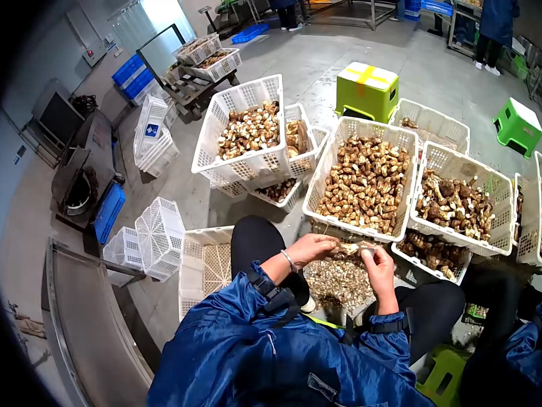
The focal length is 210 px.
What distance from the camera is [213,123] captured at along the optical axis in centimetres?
90.6

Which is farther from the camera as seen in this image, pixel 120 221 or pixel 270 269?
pixel 120 221

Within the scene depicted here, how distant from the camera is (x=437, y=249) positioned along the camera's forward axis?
0.625 metres

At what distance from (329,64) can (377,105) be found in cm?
115.5

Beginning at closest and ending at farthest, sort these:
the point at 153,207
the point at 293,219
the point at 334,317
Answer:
the point at 334,317 < the point at 293,219 < the point at 153,207

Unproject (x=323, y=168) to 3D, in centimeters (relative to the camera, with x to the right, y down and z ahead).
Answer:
(20.5, -13.9, 78.9)

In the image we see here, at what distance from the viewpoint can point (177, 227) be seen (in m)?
1.337

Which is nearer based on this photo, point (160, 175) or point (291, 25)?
point (160, 175)

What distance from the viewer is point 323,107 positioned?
54.56 inches

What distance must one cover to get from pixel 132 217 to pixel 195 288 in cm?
137.9

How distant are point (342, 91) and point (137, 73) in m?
5.663

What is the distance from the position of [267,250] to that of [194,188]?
1.005 meters

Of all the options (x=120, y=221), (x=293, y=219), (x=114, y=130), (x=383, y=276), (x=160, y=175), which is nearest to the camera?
(x=383, y=276)

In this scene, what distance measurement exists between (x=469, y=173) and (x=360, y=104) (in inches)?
30.51

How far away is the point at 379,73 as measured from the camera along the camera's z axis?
0.956 metres

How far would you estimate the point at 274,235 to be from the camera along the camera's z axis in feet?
2.131

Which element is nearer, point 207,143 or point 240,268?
point 240,268

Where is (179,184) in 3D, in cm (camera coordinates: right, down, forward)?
(-75.5, -15.1, 158.0)

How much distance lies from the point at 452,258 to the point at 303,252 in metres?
0.667

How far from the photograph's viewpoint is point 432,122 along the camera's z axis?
0.949 metres

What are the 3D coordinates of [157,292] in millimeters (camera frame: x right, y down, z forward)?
(-851, 634, 1251)

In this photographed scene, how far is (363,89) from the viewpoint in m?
1.002

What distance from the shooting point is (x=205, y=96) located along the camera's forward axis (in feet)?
5.933
